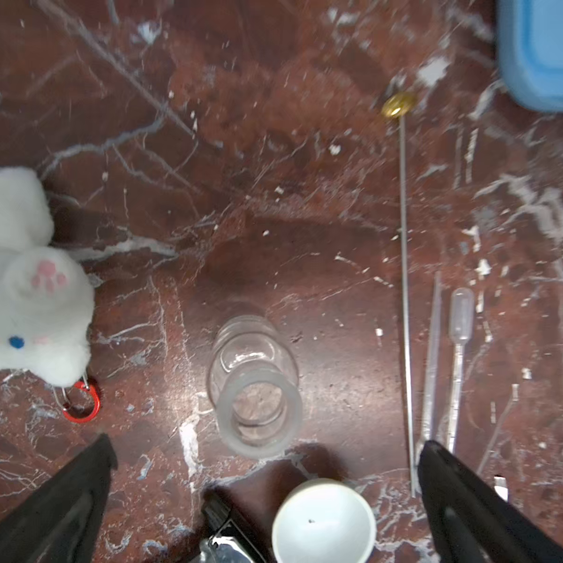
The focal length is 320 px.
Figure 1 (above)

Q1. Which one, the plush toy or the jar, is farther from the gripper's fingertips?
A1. the plush toy

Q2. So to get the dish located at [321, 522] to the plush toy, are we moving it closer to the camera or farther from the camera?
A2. closer

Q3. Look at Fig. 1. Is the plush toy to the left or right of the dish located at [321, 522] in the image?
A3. left

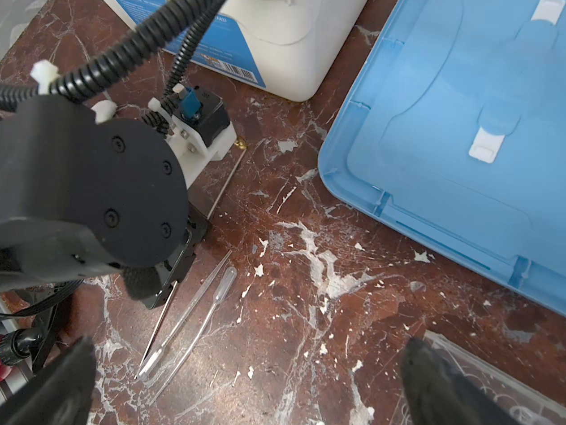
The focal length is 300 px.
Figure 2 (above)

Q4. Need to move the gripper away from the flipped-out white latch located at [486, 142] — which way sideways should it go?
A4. left

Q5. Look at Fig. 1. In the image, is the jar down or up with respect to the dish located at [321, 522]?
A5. up

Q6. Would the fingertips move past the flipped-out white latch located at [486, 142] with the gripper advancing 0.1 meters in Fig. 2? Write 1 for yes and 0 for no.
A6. 0

